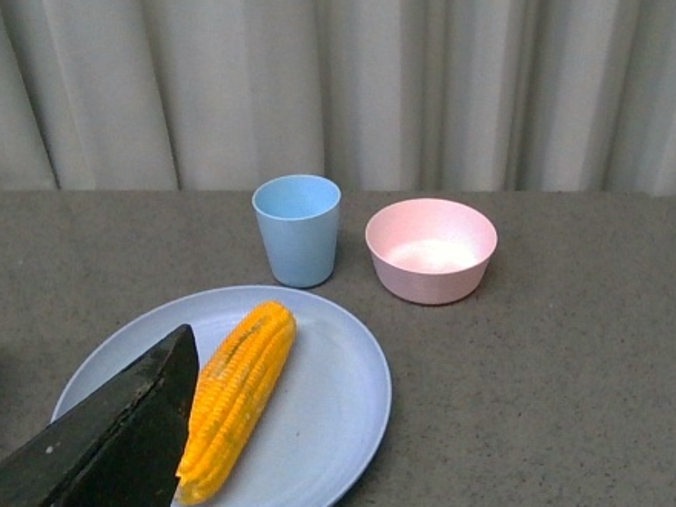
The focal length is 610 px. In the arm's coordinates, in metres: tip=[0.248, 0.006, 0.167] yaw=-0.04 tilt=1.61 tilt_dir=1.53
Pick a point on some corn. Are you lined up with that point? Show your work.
Corn: pixel (237, 380)
Spot straight below the gripper: below the image
Gap right in the image ~ -0.109 m
Gap up in the image ~ 0.220 m
Image right, in the arm's axes = (cos(yaw), sin(yaw)) = (cos(-0.04), sin(-0.04)) = (0.999, -0.040)
Image up, in the arm's axes = (-sin(yaw), cos(yaw)) = (0.040, 0.999)
Move = gap right * image right + gap up * image up = -0.109 * (0.999, -0.040) + 0.220 * (0.040, 0.999) = (-0.100, 0.224) m
New position = tip + move = (0.248, 0.006) + (-0.100, 0.224) = (0.148, 0.230) m
Distance to move = sqrt((-0.100)**2 + 0.224**2) = 0.245 m
Lined up (within 0.02 m)? 0.245 >= 0.02, so no
